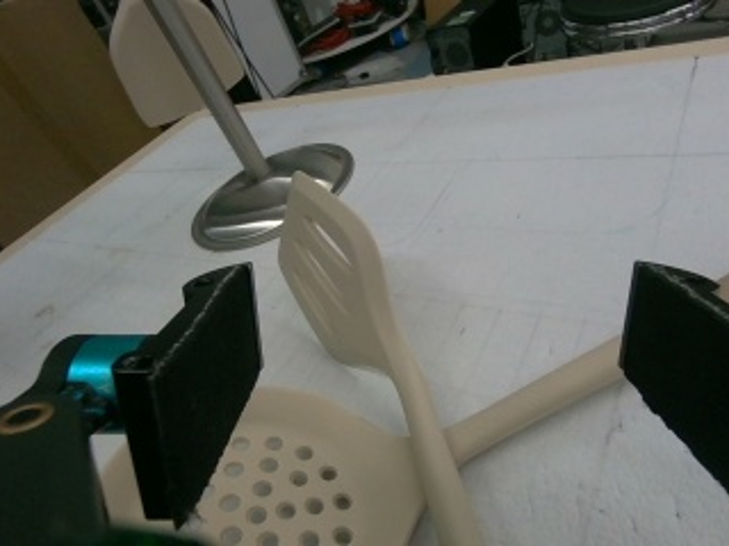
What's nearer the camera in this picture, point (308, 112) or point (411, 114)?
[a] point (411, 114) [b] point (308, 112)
[a] point (411, 114)
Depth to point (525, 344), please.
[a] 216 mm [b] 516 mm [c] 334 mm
[a] 216 mm
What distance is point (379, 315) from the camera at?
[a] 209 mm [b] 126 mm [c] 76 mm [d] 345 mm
[a] 209 mm
